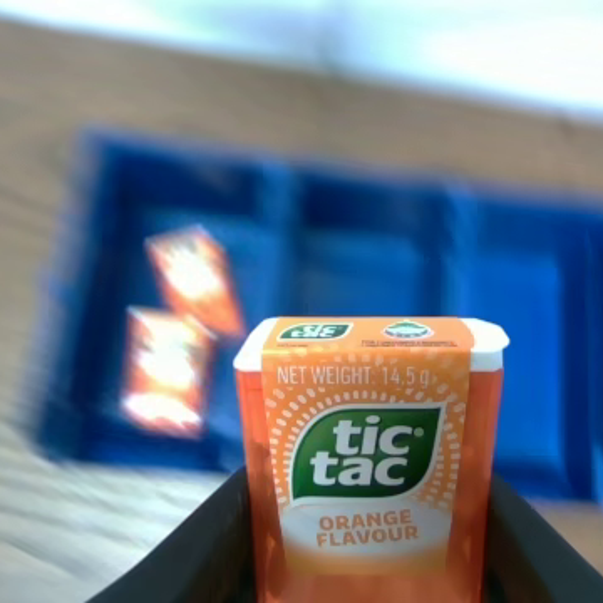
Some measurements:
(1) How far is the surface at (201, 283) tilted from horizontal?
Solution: 6°.
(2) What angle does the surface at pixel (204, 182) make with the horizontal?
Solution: 79°.
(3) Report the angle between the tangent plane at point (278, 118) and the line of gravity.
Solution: 90°.
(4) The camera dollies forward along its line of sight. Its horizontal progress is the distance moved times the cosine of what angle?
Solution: 76°.
